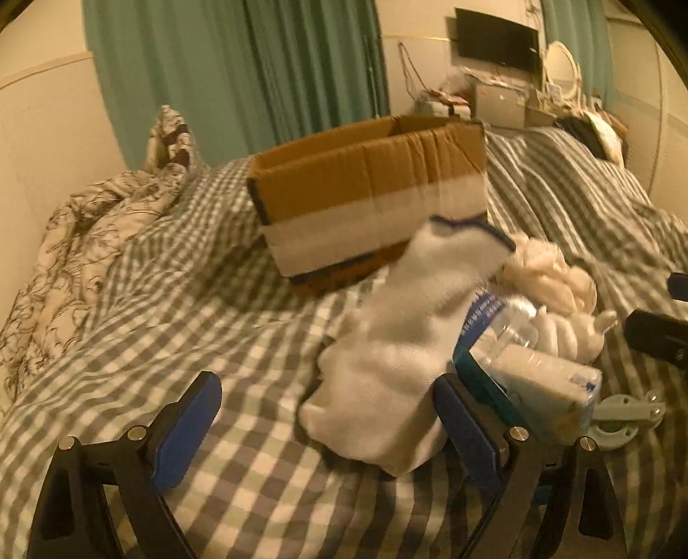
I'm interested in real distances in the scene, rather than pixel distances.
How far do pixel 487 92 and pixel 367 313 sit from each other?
1.985 m

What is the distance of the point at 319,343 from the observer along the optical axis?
0.544 feet

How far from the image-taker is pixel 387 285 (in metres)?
0.135

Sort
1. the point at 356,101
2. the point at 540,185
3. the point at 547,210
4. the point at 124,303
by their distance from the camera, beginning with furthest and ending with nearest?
the point at 356,101 → the point at 540,185 → the point at 547,210 → the point at 124,303

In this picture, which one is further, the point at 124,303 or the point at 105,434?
the point at 124,303

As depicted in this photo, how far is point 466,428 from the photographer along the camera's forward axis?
76mm

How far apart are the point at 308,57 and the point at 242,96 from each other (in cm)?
69.4

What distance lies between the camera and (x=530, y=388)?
0.091m

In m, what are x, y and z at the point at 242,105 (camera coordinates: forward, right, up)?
(1.390, -0.594, 1.076)

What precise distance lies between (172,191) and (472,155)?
0.443 m

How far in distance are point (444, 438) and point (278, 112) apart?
7.549 ft

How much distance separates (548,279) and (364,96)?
86.39 inches

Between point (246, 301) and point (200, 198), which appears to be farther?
point (200, 198)

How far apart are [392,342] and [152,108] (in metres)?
1.132

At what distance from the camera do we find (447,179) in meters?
0.219

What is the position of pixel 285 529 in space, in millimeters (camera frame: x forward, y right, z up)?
(79, -22, -102)

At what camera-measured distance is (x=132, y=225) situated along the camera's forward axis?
0.342 m

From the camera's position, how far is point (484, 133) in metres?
0.207

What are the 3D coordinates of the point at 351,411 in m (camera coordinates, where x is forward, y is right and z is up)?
(0.109, 0.004, -0.055)

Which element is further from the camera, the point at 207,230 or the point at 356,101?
the point at 356,101

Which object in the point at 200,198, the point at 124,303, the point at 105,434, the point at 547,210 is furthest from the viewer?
the point at 200,198

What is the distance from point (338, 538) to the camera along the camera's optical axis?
0.264ft

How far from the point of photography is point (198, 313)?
9.08 inches
